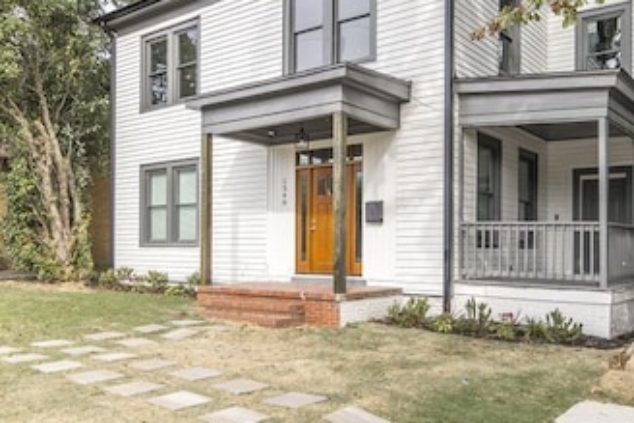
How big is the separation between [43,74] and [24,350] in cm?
966

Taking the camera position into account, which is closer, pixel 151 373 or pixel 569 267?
pixel 151 373

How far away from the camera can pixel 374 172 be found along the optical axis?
9220 mm

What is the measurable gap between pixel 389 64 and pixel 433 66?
78 cm

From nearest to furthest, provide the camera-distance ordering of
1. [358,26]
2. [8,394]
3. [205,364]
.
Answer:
[8,394] < [205,364] < [358,26]

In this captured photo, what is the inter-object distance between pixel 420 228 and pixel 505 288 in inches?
59.6

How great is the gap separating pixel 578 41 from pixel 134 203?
9.85 meters

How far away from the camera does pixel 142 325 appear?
798cm

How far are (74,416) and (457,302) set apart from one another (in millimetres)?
5633

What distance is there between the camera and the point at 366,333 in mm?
7303

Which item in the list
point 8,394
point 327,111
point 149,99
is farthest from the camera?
point 149,99

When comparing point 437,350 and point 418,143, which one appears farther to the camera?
point 418,143

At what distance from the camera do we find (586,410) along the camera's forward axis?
13.8 feet

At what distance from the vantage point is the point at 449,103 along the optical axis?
331 inches

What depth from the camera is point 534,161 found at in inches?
434

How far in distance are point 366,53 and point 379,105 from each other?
131cm

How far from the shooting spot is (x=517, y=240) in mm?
8568

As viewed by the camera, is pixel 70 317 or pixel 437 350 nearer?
pixel 437 350

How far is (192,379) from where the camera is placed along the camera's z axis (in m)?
5.04

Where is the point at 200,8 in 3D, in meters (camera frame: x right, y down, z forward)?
(-2.33, -4.06, 12.01)

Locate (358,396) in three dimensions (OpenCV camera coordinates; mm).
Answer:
(334, 1468, 4445)

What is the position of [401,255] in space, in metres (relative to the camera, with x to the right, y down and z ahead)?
(1.31, 0.70, 8.76)

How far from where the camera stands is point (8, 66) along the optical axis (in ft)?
41.9
